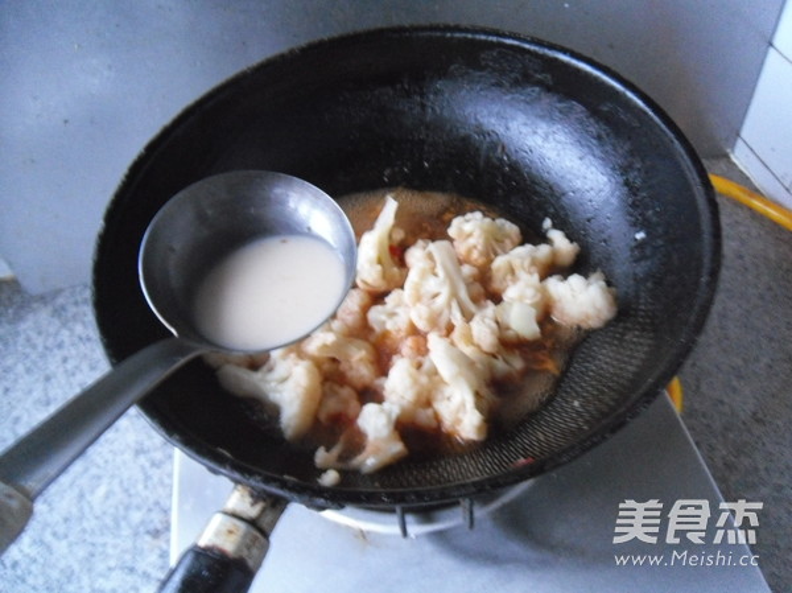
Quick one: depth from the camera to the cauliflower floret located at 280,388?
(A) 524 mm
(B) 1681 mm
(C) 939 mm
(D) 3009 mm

(A)

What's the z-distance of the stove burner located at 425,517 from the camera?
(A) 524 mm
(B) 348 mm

(A)

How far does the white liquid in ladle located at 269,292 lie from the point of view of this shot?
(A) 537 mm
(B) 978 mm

(A)

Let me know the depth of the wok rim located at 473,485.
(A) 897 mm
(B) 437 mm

(B)

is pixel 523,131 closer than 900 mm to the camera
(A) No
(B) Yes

(B)

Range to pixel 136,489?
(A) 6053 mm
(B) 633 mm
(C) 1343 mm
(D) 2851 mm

(B)

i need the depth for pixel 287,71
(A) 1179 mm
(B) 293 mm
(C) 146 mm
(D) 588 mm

(D)

